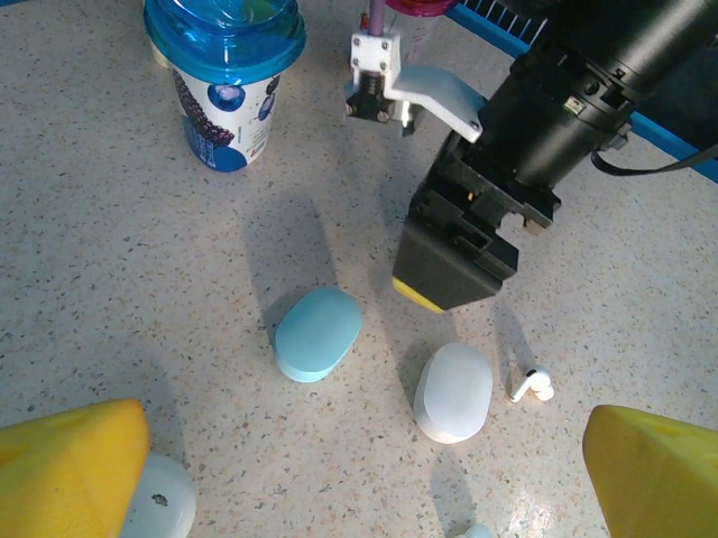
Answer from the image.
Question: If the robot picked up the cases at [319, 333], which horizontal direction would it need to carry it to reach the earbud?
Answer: right

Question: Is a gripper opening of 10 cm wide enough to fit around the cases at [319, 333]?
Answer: Yep

